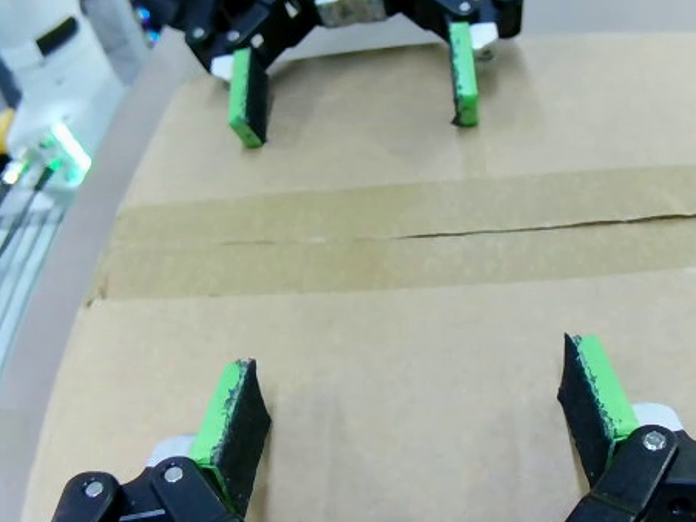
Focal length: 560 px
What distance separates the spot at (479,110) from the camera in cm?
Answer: The spot at (479,110) lies at roughly 21.9 centimeters from the camera.
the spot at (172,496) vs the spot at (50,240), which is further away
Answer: Looking at the spot at (172,496) and the spot at (50,240), the one further back is the spot at (50,240).
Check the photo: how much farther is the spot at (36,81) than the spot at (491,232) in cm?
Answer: Along the depth axis, the spot at (36,81) lies beyond the spot at (491,232) by 36.5 centimeters.
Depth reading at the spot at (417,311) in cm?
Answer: The spot at (417,311) is at a depth of 16.8 centimeters.
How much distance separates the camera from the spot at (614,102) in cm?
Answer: The depth of the spot at (614,102) is 20.5 centimeters.
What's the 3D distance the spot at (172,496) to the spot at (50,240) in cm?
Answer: The distance from the spot at (172,496) to the spot at (50,240) is 60.5 centimeters.
